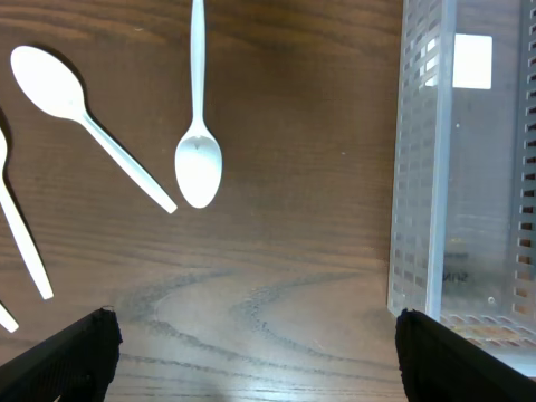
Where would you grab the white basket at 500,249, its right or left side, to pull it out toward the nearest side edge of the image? right
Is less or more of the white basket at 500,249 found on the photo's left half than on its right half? less
